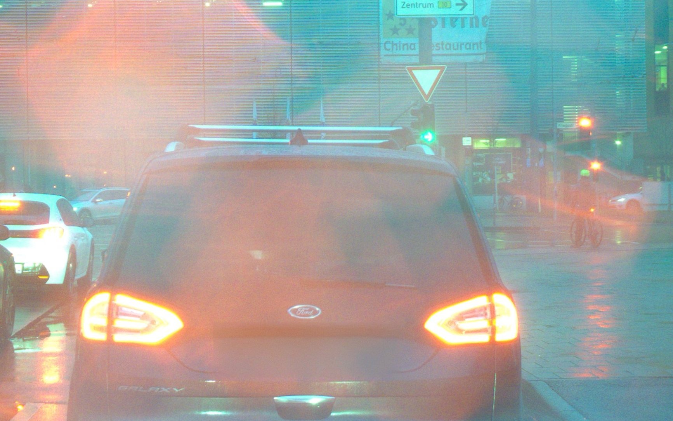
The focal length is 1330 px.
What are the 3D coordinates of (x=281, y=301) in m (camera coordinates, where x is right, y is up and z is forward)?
(-0.20, -0.32, 4.77)

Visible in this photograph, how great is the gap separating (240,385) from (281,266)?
444mm

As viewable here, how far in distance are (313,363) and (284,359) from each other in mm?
104

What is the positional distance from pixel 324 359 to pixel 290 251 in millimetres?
398

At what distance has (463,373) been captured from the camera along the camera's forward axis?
475cm

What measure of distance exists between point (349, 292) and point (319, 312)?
0.43 ft

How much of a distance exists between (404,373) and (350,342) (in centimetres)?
22

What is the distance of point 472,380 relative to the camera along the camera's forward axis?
4.77 m

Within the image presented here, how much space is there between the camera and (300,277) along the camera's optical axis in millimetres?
4759

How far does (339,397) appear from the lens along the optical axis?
473cm

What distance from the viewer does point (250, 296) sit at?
477cm

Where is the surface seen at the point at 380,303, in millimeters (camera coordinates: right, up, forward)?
(159, -327, 4732)

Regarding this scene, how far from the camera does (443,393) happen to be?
15.5 feet

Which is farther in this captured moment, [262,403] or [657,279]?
[657,279]

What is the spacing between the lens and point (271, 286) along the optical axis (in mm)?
4755

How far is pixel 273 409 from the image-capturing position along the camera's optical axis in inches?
185

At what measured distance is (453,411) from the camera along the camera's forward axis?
4.79m

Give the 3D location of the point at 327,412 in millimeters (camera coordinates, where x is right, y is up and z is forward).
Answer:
(-31, -712, 4722)

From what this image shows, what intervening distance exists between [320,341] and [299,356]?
92 millimetres

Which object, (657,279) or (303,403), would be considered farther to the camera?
(657,279)
